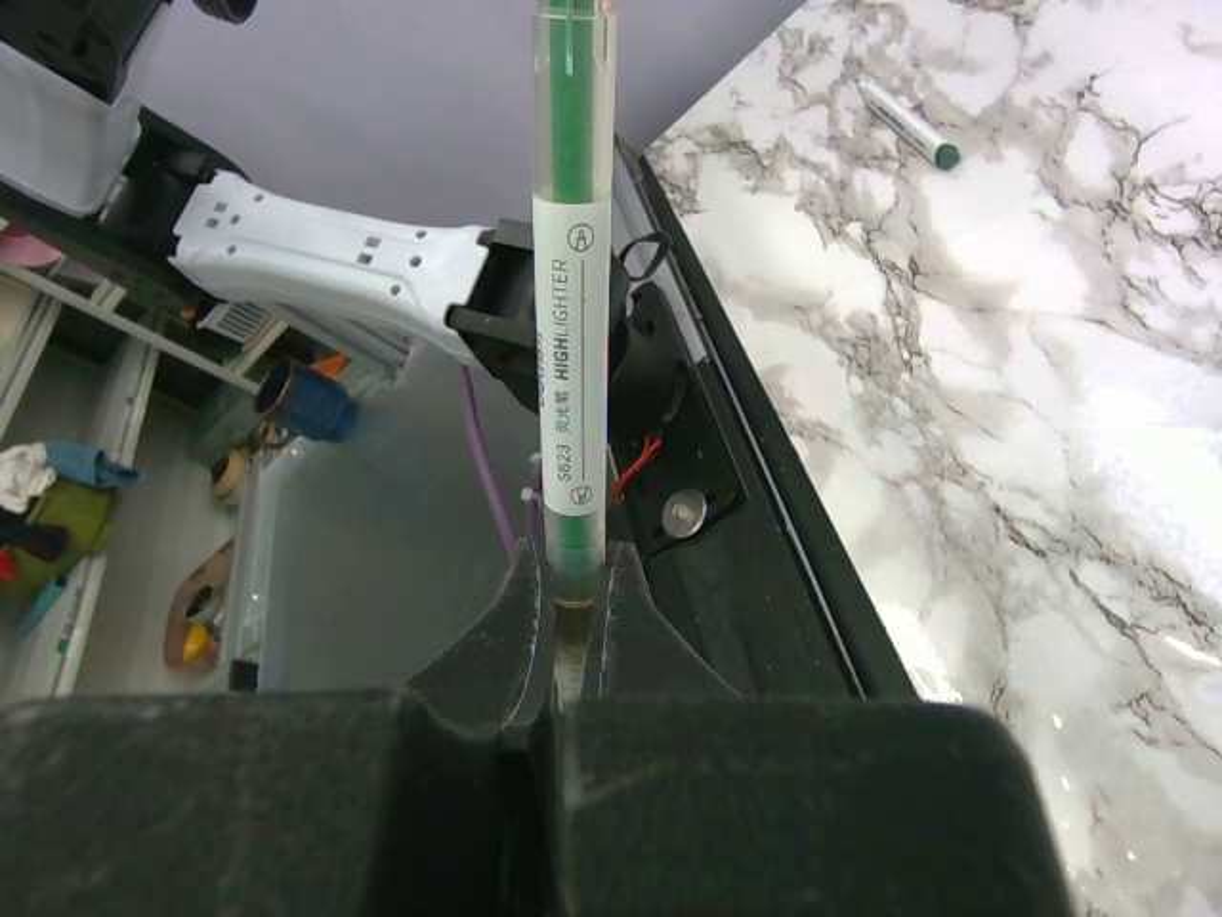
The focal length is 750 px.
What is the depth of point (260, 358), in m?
2.35
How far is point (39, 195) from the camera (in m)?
0.38
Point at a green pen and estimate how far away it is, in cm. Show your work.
Position in the image: (575, 344)
Opposite edges: (535, 303), (610, 303)
Apparent size = 610 - 535 = 75 px
Real size ≈ 1.0 cm
Depth = focal length * real size / apparent size = 750 * 1.0 / 75 = 10.0 cm
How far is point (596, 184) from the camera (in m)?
0.09
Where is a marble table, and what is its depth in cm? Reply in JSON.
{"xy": [1032, 402], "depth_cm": 32.8}
